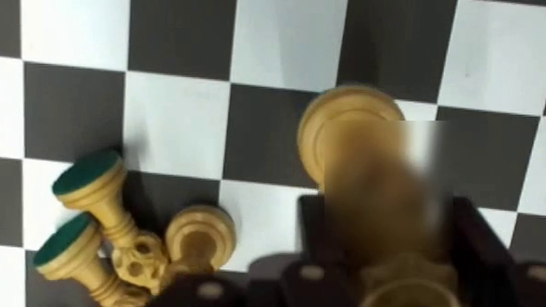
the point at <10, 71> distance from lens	261 millimeters
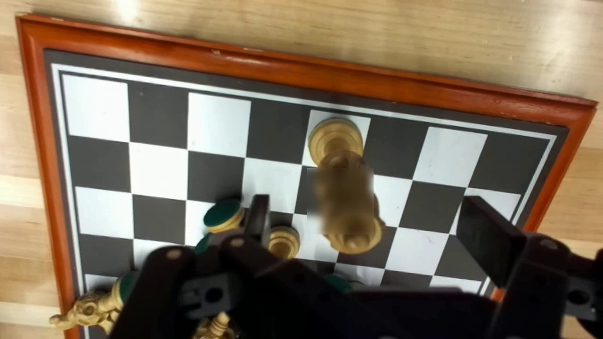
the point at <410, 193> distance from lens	249 millimeters
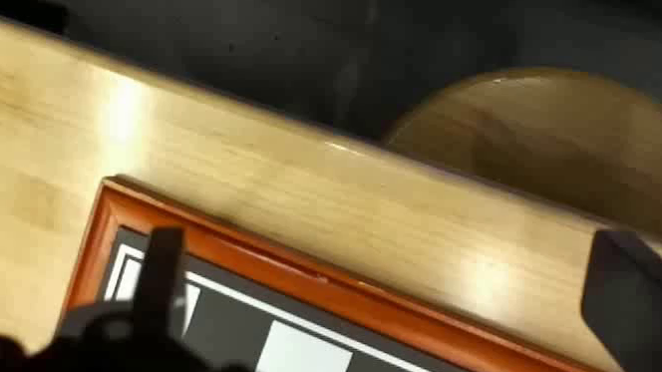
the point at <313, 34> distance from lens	1211 millimeters
